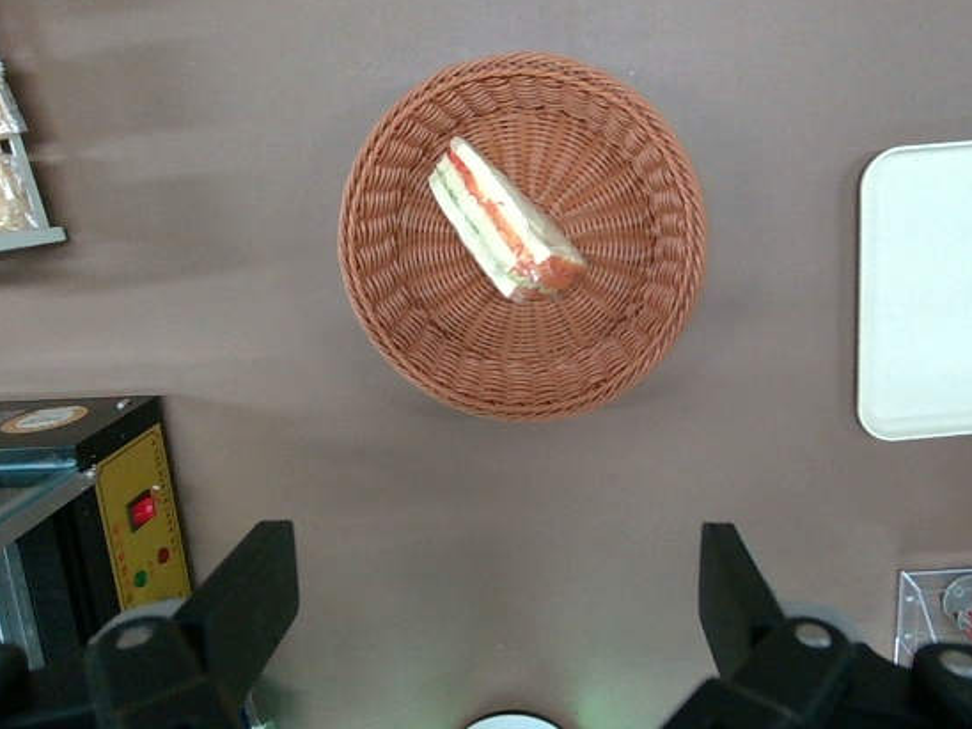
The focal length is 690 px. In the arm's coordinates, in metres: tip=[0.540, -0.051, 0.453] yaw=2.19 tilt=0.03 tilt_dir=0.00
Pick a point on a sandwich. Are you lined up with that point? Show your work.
Sandwich: pixel (499, 222)
Where the gripper would land: (547, 274)
Gap right in the image ≈ -0.030 m
Gap up in the image ≈ 0.052 m
Image right, in the arm's axes = (cos(yaw), sin(yaw)) = (cos(2.19), sin(2.19)) = (-0.580, 0.814)
Image up, in the arm's axes = (-sin(yaw), cos(yaw)) = (-0.814, -0.580)
Move = gap right × image right + gap up × image up = -0.030 × (-0.580, 0.814) + 0.052 × (-0.814, -0.580) = (-0.025, -0.055) m
New position = tip + move = (0.540, -0.051) + (-0.025, -0.055) = (0.515, -0.106) m
Distance to move = √((-0.025)² + (-0.055)²) = 0.060 m
Lined up (within 0.02 m)? 0.060 ≥ 0.02, so no
